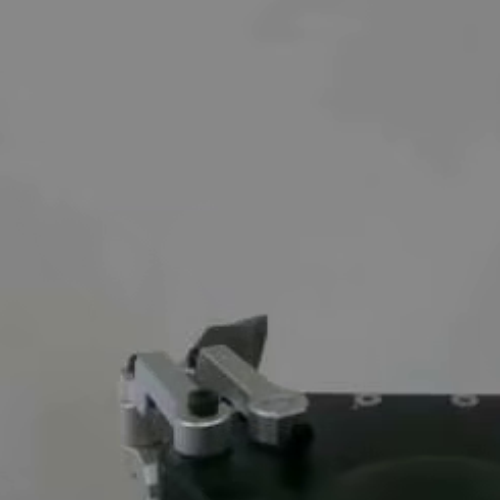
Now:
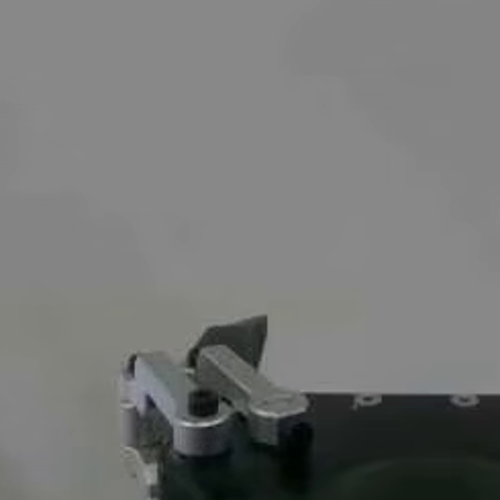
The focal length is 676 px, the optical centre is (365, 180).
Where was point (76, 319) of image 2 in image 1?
[38, 320]
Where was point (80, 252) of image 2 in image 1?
[41, 250]
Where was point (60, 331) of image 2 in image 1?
[21, 333]
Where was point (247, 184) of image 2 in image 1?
[214, 178]
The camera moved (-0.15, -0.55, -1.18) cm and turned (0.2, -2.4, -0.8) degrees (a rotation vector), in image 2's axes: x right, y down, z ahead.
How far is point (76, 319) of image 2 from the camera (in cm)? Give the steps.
Same point in image 1: (38, 320)
Lens distortion: small
Without the rotation = (38, 320) rotated by (-0.2, 2.4, 0.8) degrees = (70, 315)
Disparity in x = 70 - 76 = -6 px, too small to triangulate
Depth ≈ 69.2 cm
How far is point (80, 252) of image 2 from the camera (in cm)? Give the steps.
Same point in image 1: (41, 250)
Lens distortion: small
Without the rotation = (41, 250) rotated by (-0.2, 2.4, 0.8) degrees = (74, 247)
Disparity in x = 74 - 80 = -6 px, too small to triangulate
Depth ≈ 69.2 cm
